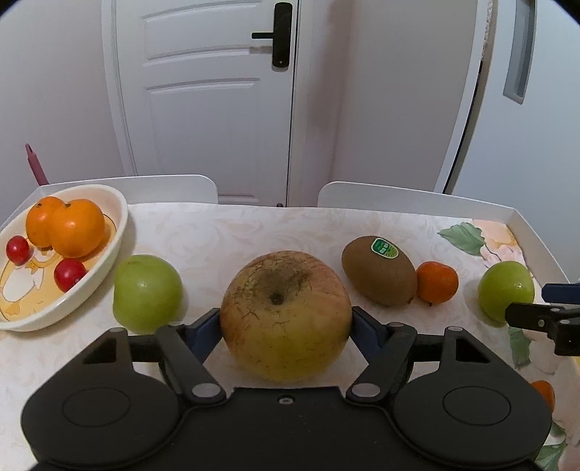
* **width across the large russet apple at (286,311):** 6.4cm
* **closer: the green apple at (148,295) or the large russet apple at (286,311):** the large russet apple
